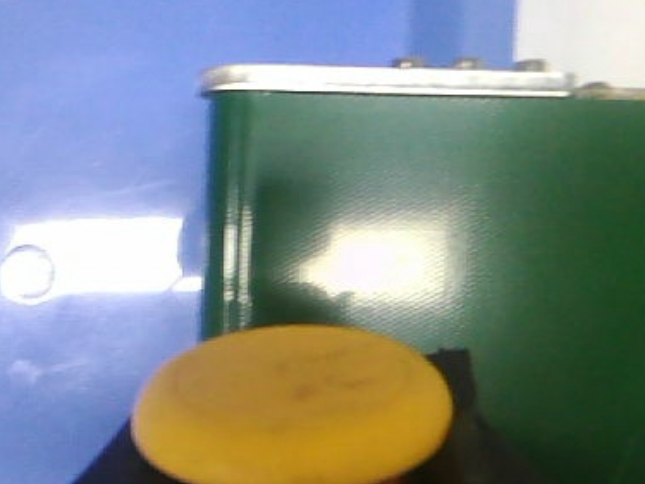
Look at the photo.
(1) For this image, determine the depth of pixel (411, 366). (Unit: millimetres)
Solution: Somewhere near 111 mm.
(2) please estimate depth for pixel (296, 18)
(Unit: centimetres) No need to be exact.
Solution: Depth: 25 cm.
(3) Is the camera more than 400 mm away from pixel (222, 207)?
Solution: no
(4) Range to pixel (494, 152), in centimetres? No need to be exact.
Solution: About 19 cm.
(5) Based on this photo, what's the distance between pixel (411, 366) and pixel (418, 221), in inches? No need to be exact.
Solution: approx 3 in
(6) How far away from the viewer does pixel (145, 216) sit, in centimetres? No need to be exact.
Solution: The depth is 25 cm.
